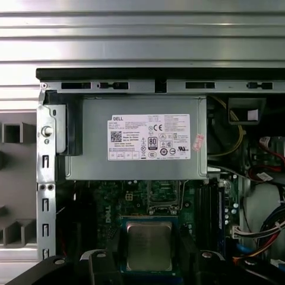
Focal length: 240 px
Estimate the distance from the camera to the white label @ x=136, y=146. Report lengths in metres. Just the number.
0.221
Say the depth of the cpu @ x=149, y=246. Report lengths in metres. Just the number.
0.150
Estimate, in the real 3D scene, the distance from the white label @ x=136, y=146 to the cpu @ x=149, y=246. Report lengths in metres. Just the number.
0.096
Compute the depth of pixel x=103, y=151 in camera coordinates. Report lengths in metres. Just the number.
0.220
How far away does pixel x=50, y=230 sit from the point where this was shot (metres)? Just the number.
0.201
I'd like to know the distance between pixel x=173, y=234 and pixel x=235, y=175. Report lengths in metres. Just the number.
0.248
